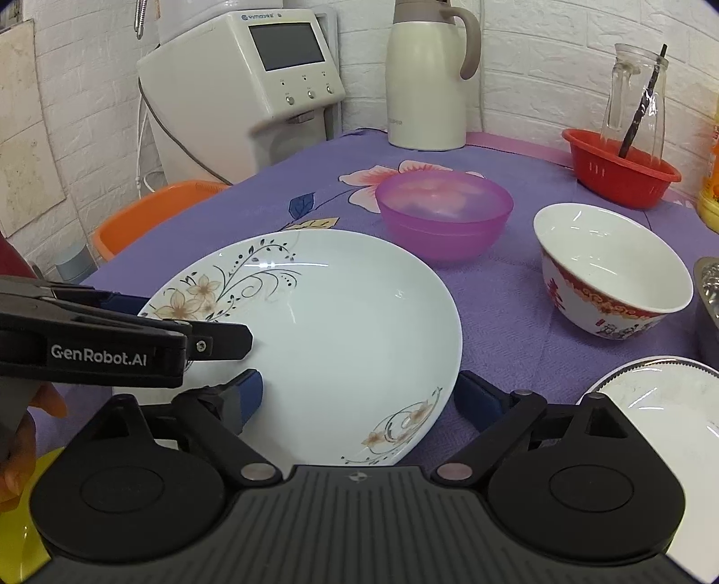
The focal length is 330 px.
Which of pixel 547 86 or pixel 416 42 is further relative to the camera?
pixel 547 86

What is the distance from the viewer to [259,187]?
1.261 ft

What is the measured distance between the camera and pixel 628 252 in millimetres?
178

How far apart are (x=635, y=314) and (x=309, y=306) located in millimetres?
171

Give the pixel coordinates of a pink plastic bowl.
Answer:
(443, 216)

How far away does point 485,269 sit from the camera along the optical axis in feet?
0.746

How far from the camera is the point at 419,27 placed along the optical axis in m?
0.363

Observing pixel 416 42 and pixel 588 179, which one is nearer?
pixel 588 179

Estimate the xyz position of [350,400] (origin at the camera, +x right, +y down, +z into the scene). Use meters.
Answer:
(-0.004, 0.046, 0.137)

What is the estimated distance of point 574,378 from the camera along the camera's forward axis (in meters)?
0.150

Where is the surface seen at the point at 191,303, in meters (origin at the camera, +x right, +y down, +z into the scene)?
(-0.108, 0.007, 0.196)

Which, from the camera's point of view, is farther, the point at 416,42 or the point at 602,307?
the point at 416,42

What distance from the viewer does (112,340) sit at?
8.7 cm

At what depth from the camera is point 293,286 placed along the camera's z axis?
0.635ft

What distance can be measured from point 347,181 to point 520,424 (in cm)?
34.3

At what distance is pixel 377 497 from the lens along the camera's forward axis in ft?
0.164

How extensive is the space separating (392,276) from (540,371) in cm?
9.6

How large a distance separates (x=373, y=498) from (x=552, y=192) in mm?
395
